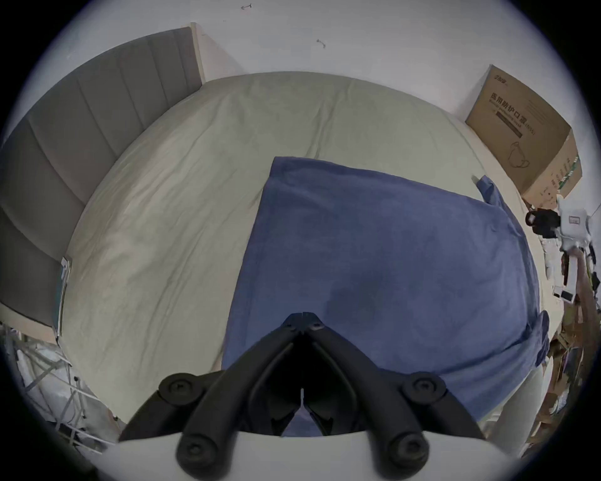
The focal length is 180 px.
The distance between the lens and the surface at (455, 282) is 16.3 cm.
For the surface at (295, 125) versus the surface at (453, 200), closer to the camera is the surface at (453, 200).
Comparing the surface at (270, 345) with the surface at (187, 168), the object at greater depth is the surface at (187, 168).
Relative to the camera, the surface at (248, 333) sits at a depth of 14.0 cm.
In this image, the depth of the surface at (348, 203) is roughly 20.7 cm.
